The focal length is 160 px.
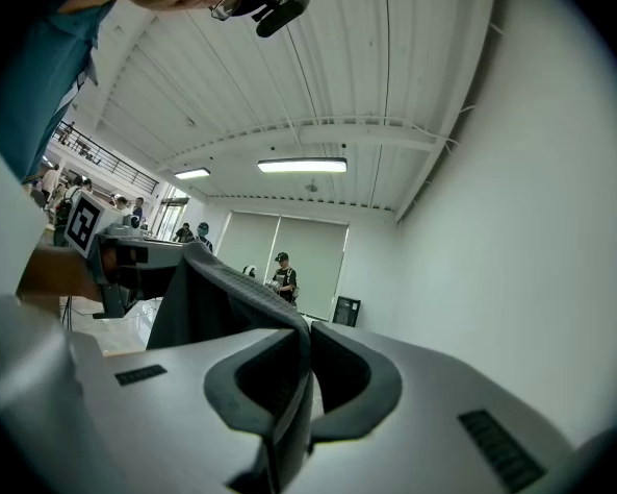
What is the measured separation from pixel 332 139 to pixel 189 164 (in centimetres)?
302.8

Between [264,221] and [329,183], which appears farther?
[264,221]

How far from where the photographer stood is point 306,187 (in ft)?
7.225

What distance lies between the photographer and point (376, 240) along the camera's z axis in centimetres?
288.4

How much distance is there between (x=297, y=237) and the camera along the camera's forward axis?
3.544 m

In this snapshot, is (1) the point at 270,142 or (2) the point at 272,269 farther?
(2) the point at 272,269

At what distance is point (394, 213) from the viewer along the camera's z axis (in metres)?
2.865

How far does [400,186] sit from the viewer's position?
2097 millimetres

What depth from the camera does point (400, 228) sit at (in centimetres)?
277.7

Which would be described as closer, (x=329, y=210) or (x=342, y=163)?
(x=342, y=163)

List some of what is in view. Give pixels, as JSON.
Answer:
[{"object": "cloth", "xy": [210, 295]}]

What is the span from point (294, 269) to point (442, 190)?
2896 mm

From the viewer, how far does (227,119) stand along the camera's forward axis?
1.554 m

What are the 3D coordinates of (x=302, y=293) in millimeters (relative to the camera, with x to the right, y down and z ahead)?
(-132, 971, 3205)

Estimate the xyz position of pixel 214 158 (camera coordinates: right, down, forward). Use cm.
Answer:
(-169.9, -159.9, 240.3)

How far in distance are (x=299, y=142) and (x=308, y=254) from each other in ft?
7.358

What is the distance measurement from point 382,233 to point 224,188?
3844 mm

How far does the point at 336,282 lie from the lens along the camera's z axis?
3027 mm
